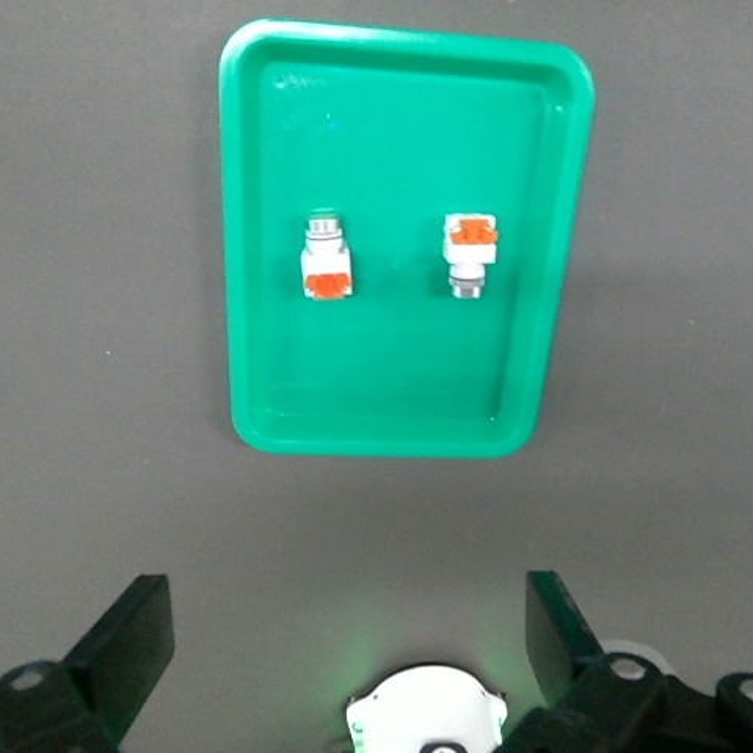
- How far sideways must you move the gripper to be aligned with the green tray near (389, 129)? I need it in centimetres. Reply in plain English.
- Roughly 1.0 cm to the right.
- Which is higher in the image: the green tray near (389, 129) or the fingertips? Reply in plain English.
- The green tray near (389, 129) is higher in the image.
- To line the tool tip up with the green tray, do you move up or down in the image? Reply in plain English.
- It's up.
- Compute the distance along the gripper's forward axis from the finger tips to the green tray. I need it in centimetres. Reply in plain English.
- Estimated 31.5 cm.
